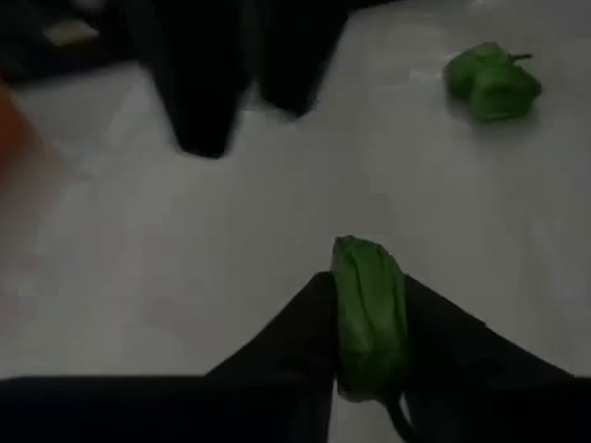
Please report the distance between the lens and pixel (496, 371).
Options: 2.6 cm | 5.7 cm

5.7 cm

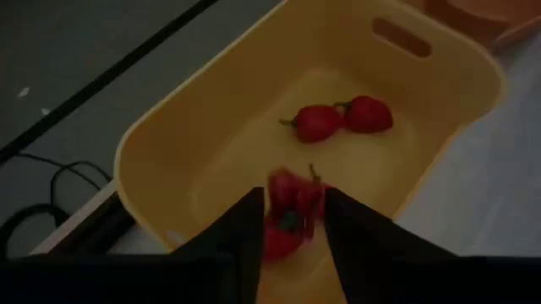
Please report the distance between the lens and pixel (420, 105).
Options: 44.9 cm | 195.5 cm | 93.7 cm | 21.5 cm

21.5 cm

